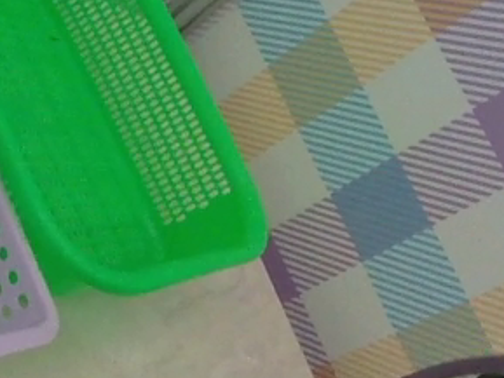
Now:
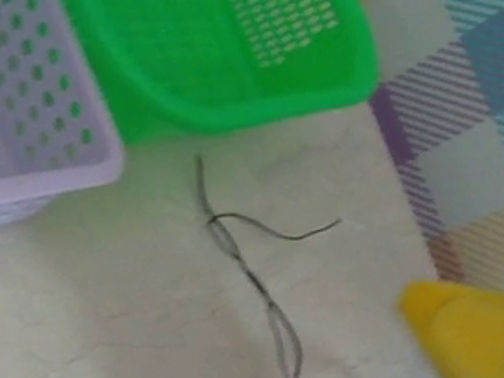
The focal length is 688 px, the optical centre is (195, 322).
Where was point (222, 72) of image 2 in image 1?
[131, 228]
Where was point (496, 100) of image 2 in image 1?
[364, 248]
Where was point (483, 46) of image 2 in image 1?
[351, 203]
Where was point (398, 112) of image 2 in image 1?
[282, 255]
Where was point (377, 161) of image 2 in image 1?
[267, 301]
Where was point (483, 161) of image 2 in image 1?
[357, 299]
